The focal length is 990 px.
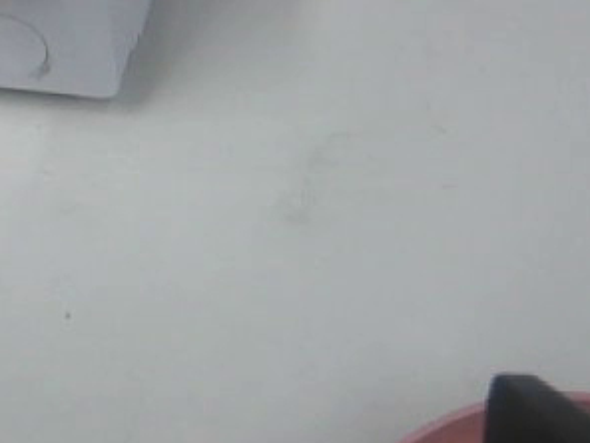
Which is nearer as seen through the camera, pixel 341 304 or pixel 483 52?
pixel 341 304

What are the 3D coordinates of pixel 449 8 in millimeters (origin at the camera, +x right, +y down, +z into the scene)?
(74, -103, 486)

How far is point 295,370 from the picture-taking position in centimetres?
36.8

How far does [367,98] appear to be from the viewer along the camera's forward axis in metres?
0.45

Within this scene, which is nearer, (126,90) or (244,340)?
(244,340)

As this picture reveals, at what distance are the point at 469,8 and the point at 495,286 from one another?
0.517 ft

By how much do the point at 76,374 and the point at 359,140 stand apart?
0.522 feet

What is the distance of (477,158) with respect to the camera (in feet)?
1.41

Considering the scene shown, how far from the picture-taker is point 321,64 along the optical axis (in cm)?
46.3

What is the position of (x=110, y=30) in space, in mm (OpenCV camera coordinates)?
(-75, -78, 400)

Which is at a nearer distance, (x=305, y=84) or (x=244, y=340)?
(x=244, y=340)

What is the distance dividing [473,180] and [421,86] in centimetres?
5.7

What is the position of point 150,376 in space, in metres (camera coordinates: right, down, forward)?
(-0.053, 0.057, 0.365)

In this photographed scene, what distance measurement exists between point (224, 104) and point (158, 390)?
0.469 ft

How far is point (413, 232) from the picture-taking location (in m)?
0.41

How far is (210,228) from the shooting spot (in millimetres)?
406

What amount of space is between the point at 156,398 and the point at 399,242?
11.6 centimetres

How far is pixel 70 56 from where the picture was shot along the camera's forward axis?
1.356ft

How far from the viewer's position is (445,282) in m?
0.39

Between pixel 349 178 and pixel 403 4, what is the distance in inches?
4.41

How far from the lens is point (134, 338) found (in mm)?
374
